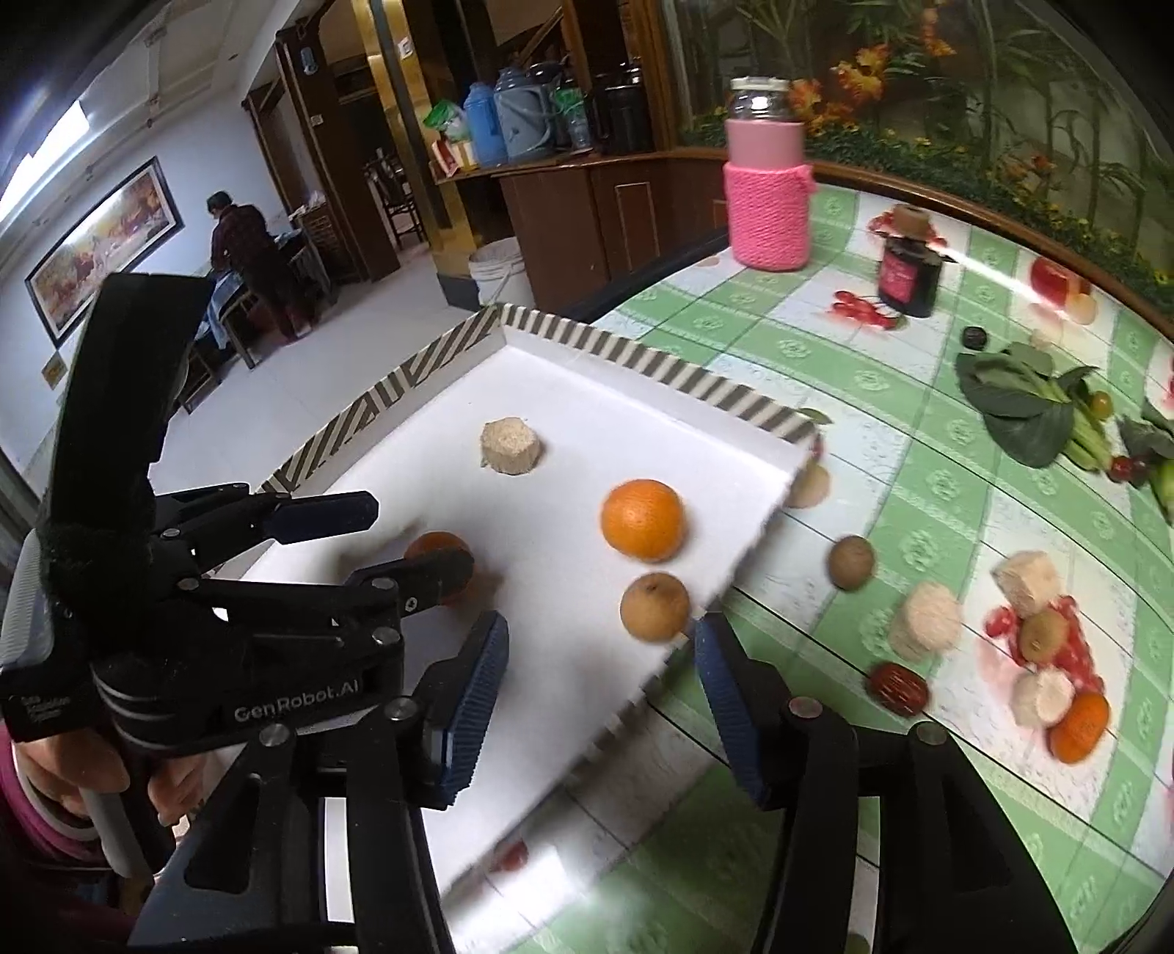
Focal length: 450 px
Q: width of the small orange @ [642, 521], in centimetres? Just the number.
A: 3.4
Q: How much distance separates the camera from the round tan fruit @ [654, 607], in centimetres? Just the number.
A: 15.2
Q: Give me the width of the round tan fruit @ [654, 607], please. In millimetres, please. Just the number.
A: 24
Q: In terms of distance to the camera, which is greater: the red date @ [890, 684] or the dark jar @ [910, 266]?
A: dark jar
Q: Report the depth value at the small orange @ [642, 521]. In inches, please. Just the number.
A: 6.8
